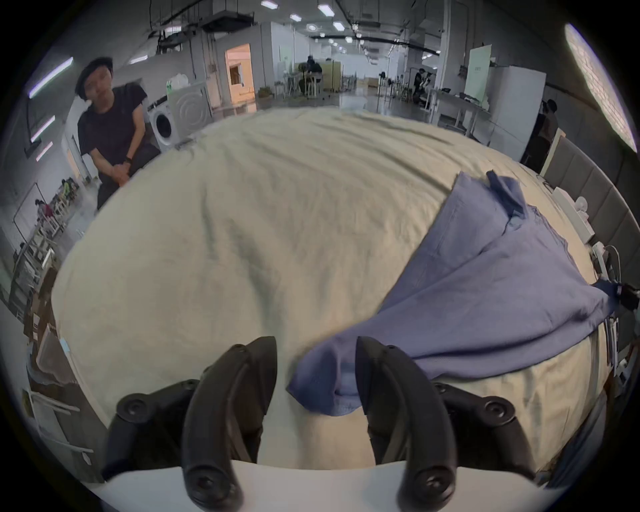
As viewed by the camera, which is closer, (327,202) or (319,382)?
(319,382)

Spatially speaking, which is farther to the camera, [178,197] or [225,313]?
[178,197]

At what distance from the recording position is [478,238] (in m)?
0.201

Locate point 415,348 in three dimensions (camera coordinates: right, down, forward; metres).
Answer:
(0.080, 0.077, 0.136)

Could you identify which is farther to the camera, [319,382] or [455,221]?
[455,221]

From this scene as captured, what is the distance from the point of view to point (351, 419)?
0.338ft

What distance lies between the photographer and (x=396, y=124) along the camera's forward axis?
0.531 m

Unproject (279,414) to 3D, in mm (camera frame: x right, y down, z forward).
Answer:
(-30, 117, 106)

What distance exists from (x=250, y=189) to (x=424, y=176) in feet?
0.986

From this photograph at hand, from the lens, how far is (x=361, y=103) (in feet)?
11.261

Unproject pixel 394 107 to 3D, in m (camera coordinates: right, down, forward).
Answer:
(1.784, -3.585, 3.383)

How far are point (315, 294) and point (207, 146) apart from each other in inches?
22.73

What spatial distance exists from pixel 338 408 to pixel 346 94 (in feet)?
21.591

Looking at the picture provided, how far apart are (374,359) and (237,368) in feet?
0.211

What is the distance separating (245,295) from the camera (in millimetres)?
165

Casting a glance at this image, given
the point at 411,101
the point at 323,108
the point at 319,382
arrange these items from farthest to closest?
1. the point at 411,101
2. the point at 323,108
3. the point at 319,382

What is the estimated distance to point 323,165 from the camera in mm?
305

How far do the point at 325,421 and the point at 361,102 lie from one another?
5268 millimetres

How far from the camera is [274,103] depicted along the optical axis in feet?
12.602

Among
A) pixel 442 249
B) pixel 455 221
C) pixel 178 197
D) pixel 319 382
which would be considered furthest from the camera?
pixel 178 197

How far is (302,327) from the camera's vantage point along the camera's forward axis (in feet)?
0.483

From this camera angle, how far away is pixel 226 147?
1.344ft

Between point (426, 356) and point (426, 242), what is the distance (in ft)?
0.411
